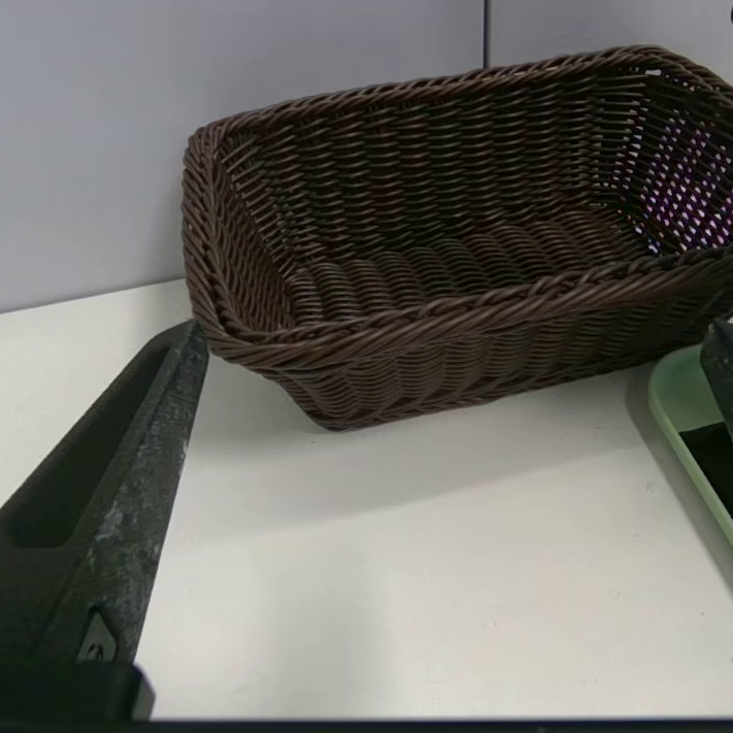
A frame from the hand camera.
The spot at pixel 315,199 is 5.4 centimetres above the table.
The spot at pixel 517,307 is 9.8 centimetres above the table.
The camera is 27.7 centimetres above the table.
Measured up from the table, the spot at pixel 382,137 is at 8.5 centimetres.
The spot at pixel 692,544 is 0.0 centimetres above the table.
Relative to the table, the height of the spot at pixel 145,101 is 12.4 centimetres.
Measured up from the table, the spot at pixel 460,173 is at 5.3 centimetres.
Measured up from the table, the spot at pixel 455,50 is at 12.3 centimetres.
